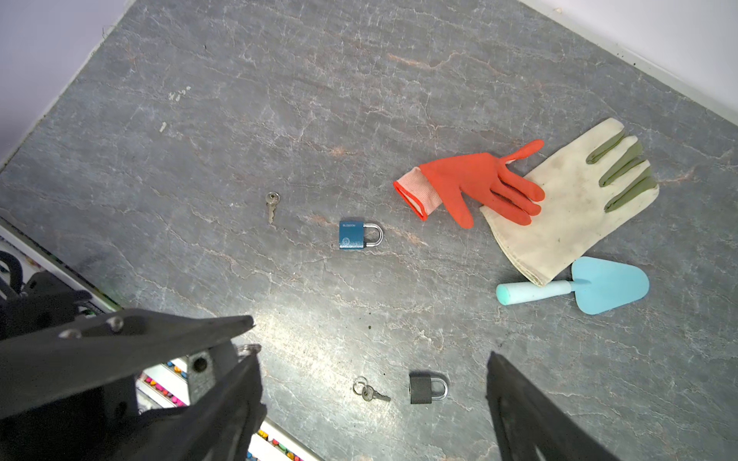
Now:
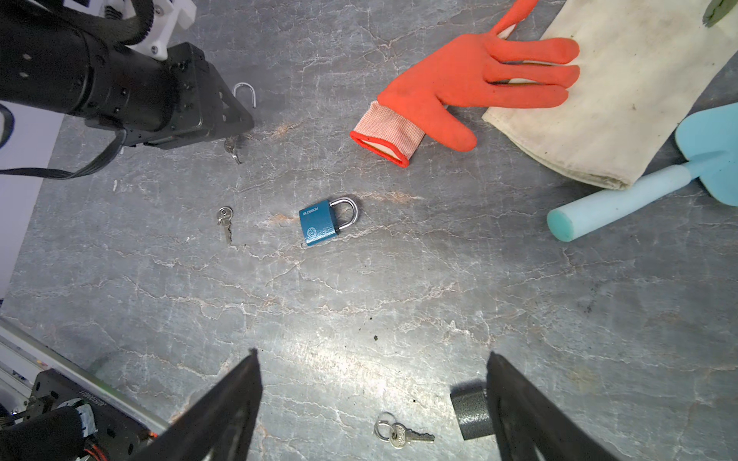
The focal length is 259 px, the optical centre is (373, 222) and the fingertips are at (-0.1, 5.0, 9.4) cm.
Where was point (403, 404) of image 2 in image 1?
[376, 375]
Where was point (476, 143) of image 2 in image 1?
[472, 225]
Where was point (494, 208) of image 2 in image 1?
[469, 268]
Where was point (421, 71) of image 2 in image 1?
[455, 164]
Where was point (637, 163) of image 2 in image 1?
[550, 273]
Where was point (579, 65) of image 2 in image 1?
[541, 205]
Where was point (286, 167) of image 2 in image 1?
[334, 182]
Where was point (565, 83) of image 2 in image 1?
[531, 213]
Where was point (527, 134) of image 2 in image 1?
[501, 231]
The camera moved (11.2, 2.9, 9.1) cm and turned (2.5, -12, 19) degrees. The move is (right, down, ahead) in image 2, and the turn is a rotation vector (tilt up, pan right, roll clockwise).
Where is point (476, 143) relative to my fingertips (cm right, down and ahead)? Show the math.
In image 1: (472, 225)
Lens distortion: small
With the camera's turn undone = (472, 225) rotated by (-2.5, 12, -19) degrees = (536, 192)
Shift in x = 536 - 476 = 60 px
Pixels from centre = 536 - 373 = 163 px
Depth = (focal length * move right - pixels from centre * move ahead) / shift = (259 * 11.2 - 163 * 9.1) / 60 = (2900.8 - 1483.3) / 60 = 1417.5 / 60 = 23.6 cm
Right of the camera ≈ 9.4 cm
Down from the camera ≈ -6.7 cm
Offset = (right, down, depth) - fingertips = (9.4, -6.7, 23.6) - (-0.1, 5.0, 9.4) = (9.5, -11.7, 14.2) cm
Would closing now pinch that exact spot? no
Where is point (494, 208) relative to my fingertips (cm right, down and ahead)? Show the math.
In image 1: (469, 268)
Lens distortion: small
With the camera's turn undone = (469, 268) rotated by (-2.5, 12, -19) degrees = (550, 238)
Shift in x = 550 - 494 = 56 px
Pixels from centre = 550 - 373 = 177 px
Depth = (focal length * move right - pixels from centre * move ahead) / shift = (259 * 11.2 - 177 * 9.1) / 56 = (2900.8 - 1610.7) / 56 = 1290.1 / 56 = 23.0 cm
Right of the camera ≈ 10.8 cm
Down from the camera ≈ -1.1 cm
Offset = (right, down, depth) - fingertips = (10.8, -1.1, 23.0) - (-0.1, 5.0, 9.4) = (10.9, -6.1, 13.6) cm
Would closing now pinch that exact spot? no
